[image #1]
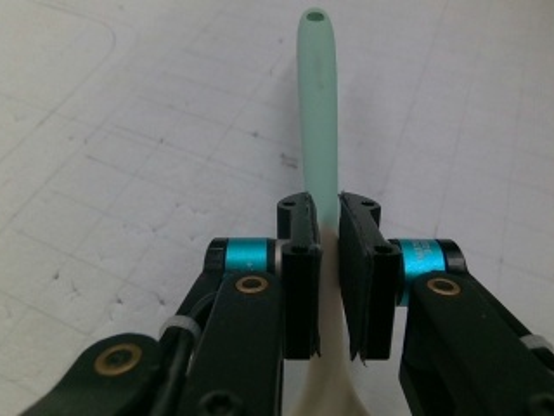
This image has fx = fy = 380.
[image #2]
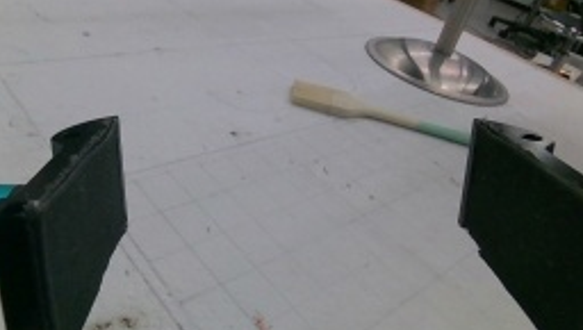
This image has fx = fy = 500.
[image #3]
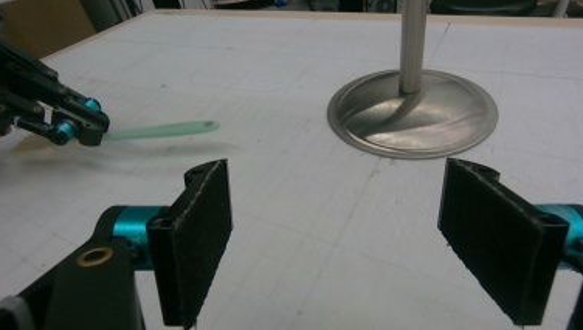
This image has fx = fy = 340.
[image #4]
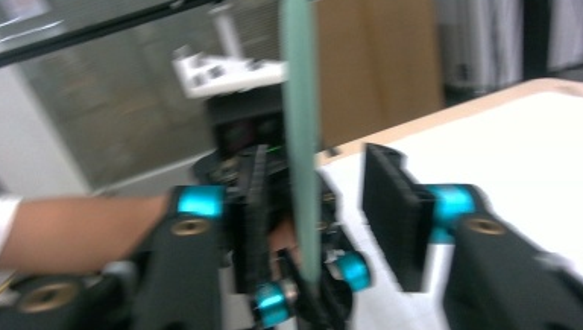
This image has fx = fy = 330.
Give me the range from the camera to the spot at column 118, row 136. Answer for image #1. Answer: 6.6 inches.
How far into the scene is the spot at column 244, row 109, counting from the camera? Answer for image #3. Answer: 13.9 inches.
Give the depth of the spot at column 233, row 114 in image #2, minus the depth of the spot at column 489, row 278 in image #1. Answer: 7.5 inches.
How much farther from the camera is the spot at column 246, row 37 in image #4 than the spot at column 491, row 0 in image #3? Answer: 54.6 inches.
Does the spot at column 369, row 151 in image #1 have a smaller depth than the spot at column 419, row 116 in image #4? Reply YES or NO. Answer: YES.
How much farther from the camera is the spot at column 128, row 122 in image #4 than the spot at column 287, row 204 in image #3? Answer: 88.2 inches.
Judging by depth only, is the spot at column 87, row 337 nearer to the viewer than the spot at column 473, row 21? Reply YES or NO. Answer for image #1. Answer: YES.
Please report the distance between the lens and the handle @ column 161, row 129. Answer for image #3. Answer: 11.8 inches.
